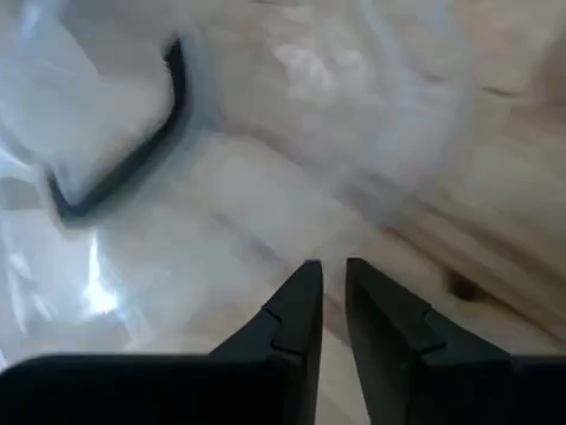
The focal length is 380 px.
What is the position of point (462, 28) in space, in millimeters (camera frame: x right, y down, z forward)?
(44, -45, 92)

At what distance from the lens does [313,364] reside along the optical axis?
68mm

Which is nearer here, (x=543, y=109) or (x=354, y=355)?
(x=543, y=109)

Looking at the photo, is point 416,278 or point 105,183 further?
point 105,183

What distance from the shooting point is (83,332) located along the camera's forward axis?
0.601ft

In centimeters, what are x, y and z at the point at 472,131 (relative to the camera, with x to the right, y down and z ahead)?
(4.6, -1.9, 9.0)

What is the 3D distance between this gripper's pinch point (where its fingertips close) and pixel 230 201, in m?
0.048

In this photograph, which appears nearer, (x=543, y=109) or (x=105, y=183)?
(x=543, y=109)

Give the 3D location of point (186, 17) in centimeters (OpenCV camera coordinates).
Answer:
(-3.6, -7.4, 14.7)

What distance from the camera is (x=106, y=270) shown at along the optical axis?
0.173m

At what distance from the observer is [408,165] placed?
3.88 inches

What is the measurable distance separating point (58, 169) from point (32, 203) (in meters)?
0.032

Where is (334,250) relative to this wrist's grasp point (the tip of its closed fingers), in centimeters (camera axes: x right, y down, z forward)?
(-0.1, -0.8, 0.2)

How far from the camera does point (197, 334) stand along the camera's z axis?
141 millimetres

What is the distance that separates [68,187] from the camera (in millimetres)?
192

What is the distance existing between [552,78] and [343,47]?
0.177 ft

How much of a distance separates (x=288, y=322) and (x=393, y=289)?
0.087 feet

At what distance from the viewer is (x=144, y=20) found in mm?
162

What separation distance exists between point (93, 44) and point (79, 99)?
0.088ft

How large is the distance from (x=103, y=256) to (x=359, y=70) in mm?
136

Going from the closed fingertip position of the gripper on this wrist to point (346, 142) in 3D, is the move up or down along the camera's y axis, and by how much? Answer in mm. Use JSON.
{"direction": "up", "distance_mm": 39}

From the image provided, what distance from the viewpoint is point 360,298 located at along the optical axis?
0.295 ft

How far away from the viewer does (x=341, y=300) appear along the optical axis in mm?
109

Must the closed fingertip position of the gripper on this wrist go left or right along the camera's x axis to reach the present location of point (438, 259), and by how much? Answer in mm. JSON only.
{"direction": "right", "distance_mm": 23}

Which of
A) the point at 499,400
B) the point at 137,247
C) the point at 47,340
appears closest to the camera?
the point at 499,400

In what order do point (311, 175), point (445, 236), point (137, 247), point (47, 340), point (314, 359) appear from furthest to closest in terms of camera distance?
point (47, 340), point (137, 247), point (311, 175), point (445, 236), point (314, 359)
